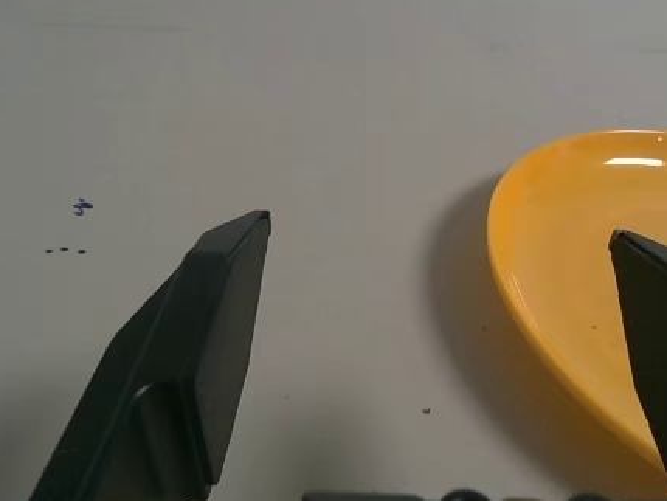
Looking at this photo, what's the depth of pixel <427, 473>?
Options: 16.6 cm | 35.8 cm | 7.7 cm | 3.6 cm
16.6 cm

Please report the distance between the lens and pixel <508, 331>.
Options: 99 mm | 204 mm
204 mm

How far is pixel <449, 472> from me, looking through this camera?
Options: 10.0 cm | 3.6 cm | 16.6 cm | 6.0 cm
16.6 cm

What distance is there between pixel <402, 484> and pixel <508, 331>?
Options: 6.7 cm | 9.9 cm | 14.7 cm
6.7 cm

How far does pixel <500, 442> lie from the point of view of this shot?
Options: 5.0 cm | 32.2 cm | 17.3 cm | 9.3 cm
17.3 cm

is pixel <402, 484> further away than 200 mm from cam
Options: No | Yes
No

